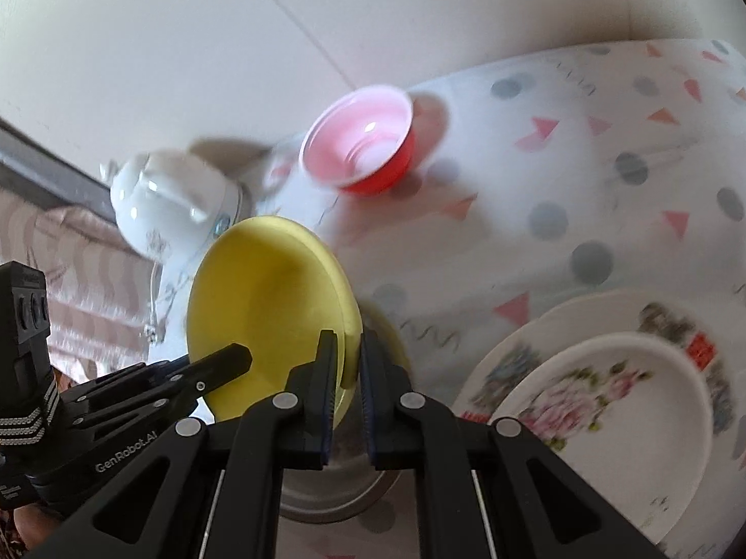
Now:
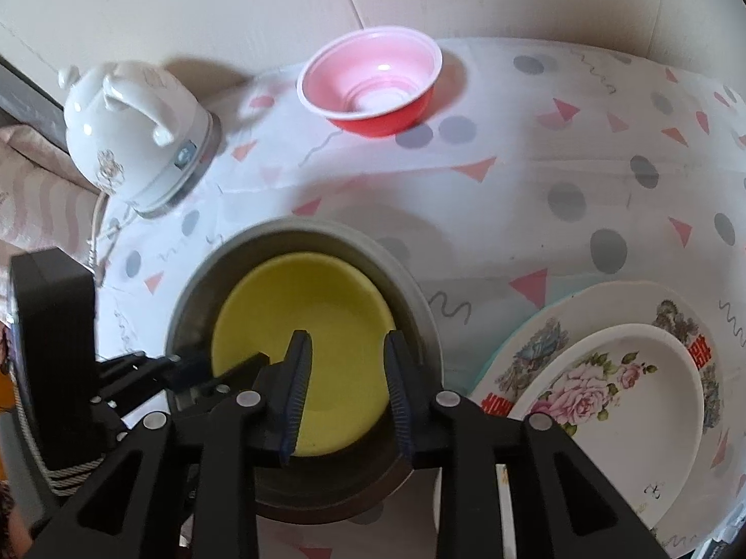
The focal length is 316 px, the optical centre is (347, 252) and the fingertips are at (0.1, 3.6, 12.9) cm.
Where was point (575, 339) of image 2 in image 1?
[548, 356]
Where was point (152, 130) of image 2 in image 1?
[188, 211]
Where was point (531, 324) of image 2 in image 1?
[500, 347]
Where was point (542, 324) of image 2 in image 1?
[511, 346]
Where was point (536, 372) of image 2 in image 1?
[509, 390]
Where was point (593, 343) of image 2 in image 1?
[571, 357]
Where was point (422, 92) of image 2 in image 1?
[401, 145]
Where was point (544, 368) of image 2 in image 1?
[517, 385]
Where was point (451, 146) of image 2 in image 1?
[437, 190]
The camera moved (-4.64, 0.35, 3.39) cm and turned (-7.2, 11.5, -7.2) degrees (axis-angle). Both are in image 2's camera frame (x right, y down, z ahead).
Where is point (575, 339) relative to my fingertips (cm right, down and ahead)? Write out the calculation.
Same point in image 1: (548, 356)
Lens distortion: too large to triangulate
Depth ≈ 12.6 cm
Right of the camera ≈ 11.7 cm
Down from the camera ≈ 4.4 cm
From the fingertips = (right, down, depth) − fingertips = (11.7, 4.4, 12.6) − (0.1, 3.6, 12.9) = (11.6, 0.8, -0.3) cm
Would closing now pinch that exact spot? no
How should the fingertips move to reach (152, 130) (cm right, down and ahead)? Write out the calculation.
Same point in image 1: (188, 211)
Lens distortion: too large to triangulate
Depth ≈ 23.8 cm
Right of the camera ≈ -18.2 cm
Down from the camera ≈ -11.5 cm
From the fingertips = (right, down, depth) − fingertips = (-18.2, -11.5, 23.8) − (0.1, 3.6, 12.9) = (-18.3, -15.1, 10.9) cm
Would closing now pinch that exact spot? no
